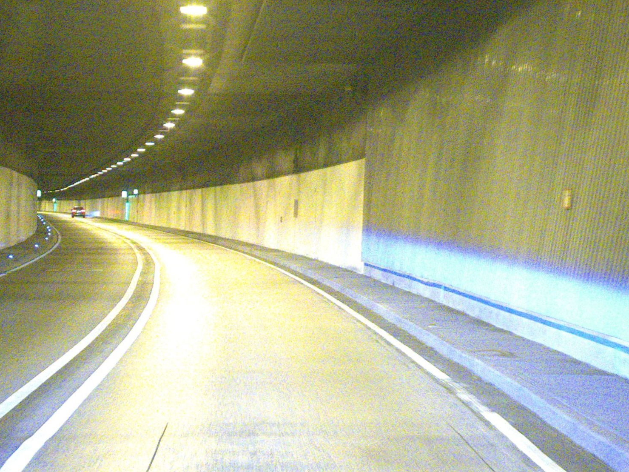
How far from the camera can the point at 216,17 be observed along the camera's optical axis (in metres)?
24.8

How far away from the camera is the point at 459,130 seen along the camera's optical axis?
22.4m

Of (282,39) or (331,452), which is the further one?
(282,39)

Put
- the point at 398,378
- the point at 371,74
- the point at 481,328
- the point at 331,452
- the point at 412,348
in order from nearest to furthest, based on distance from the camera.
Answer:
the point at 331,452 < the point at 398,378 < the point at 412,348 < the point at 481,328 < the point at 371,74

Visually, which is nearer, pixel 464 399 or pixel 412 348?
pixel 464 399

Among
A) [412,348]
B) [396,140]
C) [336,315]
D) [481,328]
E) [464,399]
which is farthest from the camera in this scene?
[396,140]

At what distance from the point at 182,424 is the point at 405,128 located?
1838 centimetres

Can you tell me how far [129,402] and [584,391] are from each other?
3601mm

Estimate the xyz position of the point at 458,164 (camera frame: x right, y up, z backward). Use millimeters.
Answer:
(2199, 1091, -22272)

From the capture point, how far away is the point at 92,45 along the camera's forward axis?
29335 mm

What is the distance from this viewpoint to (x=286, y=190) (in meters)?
54.8

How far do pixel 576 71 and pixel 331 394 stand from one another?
4727 mm

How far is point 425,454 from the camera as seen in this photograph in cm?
923

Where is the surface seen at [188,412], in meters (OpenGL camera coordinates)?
(-0.95, -1.32, -10.96)

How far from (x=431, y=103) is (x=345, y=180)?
546 inches

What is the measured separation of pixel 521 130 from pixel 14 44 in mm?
14655

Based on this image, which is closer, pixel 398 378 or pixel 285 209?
pixel 398 378

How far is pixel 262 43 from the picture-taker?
93.9 ft

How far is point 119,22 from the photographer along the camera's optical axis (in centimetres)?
2557

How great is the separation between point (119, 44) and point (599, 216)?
17376 millimetres

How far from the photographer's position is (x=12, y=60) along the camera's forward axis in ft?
110

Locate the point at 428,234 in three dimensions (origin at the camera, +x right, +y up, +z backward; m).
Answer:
(1.97, 0.03, -25.05)

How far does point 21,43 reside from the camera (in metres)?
29.2
